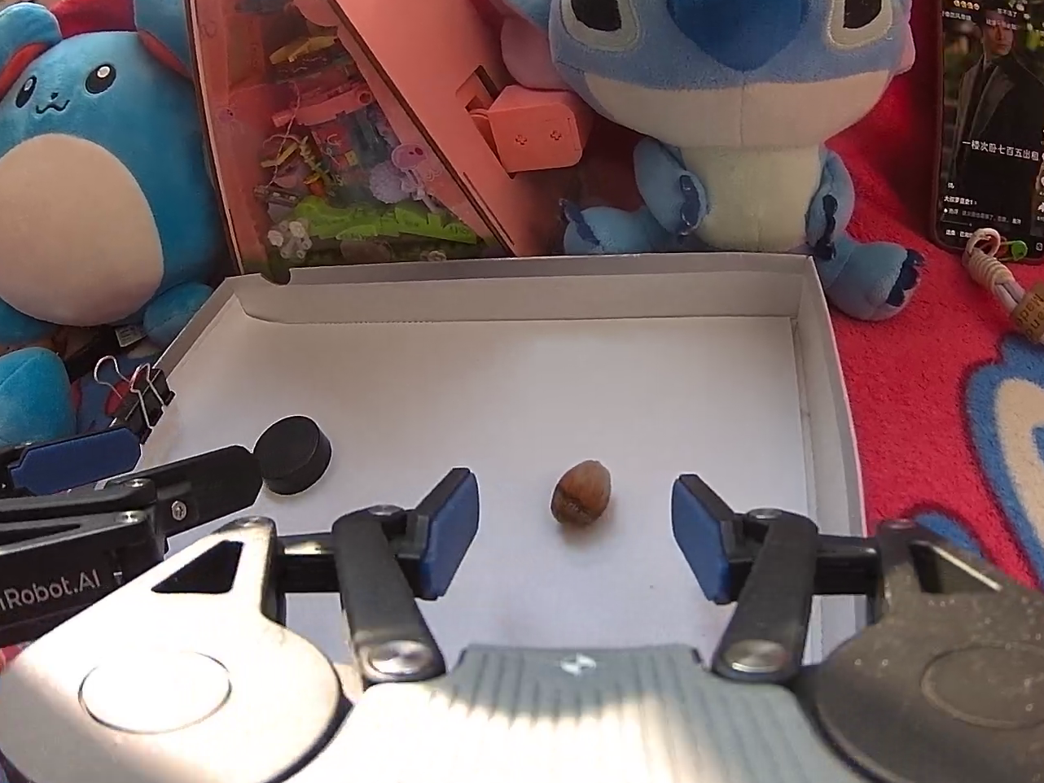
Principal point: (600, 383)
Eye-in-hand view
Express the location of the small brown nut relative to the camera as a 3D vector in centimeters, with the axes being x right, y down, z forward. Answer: 0.0, 5.0, 19.4
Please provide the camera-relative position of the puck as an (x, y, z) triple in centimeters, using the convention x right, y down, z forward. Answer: -11.6, 4.8, 22.4
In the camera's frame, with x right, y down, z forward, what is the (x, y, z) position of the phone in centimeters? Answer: 21.9, -12.4, 24.9
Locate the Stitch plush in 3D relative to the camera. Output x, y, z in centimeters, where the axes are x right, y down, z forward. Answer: 5.3, -9.6, 19.2
